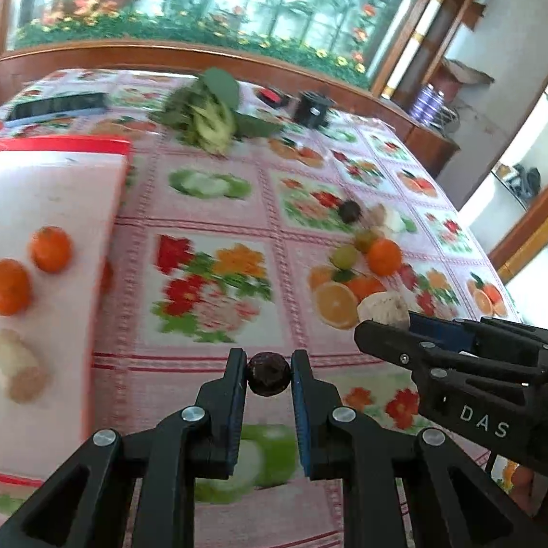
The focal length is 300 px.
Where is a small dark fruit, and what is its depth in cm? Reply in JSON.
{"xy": [267, 371], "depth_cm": 10.9}
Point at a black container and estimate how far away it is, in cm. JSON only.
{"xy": [313, 108], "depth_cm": 46.2}
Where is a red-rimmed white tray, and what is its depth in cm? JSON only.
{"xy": [78, 199], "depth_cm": 21.9}
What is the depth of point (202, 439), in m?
0.072
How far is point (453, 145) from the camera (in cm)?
131.2
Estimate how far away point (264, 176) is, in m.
0.327
